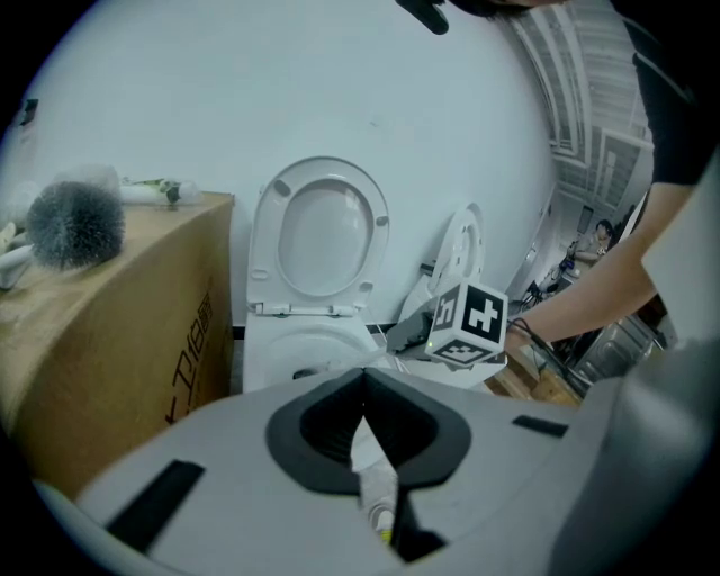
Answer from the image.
How far into the scene is pixel (x=284, y=244), counting from the camera? Roughly is fine.
=> 36 centimetres
Let me know whether pixel (x=497, y=159) is farther from the camera than 180 centimetres. (Y/N)
=> N
Estimate depth: pixel (x=269, y=294). Roughly is fine.
=> 39 centimetres
Between pixel (x=396, y=174) and pixel (x=492, y=195), what's closest to the camera?
=> pixel (x=396, y=174)
distance camera pixel (x=260, y=349)
Roughly is fine.
=> 34 centimetres
Estimate the real-world distance between pixel (x=284, y=244) and pixel (x=260, y=349). Roughly is fine.
=> 25 centimetres
